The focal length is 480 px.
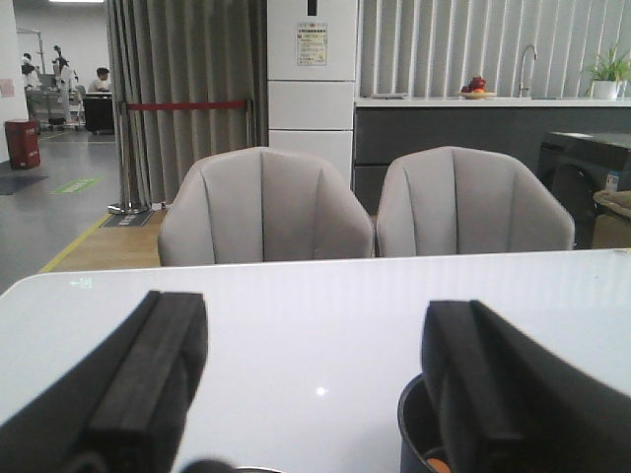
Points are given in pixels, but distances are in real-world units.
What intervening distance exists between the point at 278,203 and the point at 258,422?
72.4cm

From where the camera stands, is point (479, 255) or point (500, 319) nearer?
point (500, 319)

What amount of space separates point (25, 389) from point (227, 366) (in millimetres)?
219

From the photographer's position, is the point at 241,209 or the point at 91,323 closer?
the point at 91,323

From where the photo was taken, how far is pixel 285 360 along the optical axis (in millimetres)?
600

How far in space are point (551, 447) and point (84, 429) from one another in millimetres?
70

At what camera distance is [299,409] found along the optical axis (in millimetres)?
508

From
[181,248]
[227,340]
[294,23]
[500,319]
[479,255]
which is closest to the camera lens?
[500,319]

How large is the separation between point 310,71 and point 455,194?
6.527 feet

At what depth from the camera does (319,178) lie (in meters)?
1.167

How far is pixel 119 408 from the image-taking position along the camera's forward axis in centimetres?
7.8

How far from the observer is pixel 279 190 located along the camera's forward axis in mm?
1173

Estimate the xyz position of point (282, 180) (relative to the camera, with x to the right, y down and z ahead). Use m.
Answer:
(-0.081, -0.086, 1.174)

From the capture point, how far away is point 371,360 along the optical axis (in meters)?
0.601

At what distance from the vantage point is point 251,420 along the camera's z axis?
1.619 ft

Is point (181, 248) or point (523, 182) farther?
point (523, 182)

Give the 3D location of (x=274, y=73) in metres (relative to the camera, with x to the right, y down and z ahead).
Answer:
(-0.256, -0.882, 3.005)

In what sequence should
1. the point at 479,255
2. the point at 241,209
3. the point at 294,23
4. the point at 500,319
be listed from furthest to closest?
the point at 294,23, the point at 241,209, the point at 479,255, the point at 500,319

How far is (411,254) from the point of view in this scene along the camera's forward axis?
1.186 m

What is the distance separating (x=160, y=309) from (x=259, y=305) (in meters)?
0.646

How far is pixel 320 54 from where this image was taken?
298.5 cm

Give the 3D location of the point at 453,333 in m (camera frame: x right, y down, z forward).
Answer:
(0.029, 0.024, 0.102)

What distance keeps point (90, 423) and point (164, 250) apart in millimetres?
994
